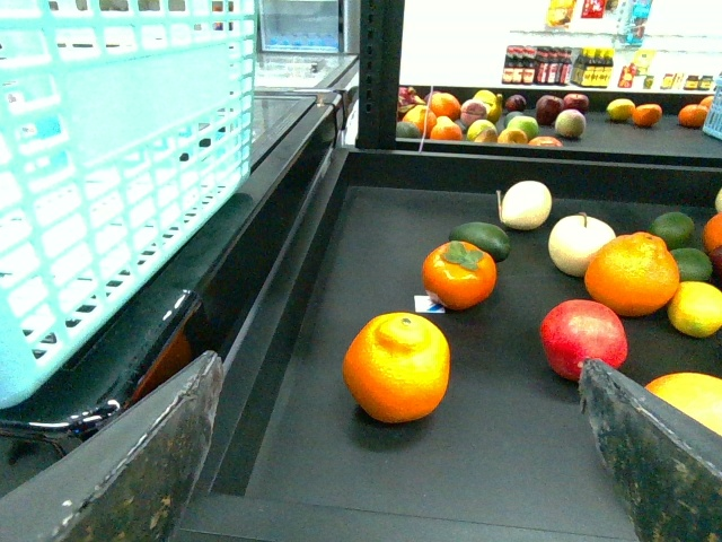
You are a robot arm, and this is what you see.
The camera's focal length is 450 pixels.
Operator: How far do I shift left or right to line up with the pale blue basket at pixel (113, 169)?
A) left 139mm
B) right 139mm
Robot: A
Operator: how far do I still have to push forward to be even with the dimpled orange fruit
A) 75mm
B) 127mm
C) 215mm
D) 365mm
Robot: C
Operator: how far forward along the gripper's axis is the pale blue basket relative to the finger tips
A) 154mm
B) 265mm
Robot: A
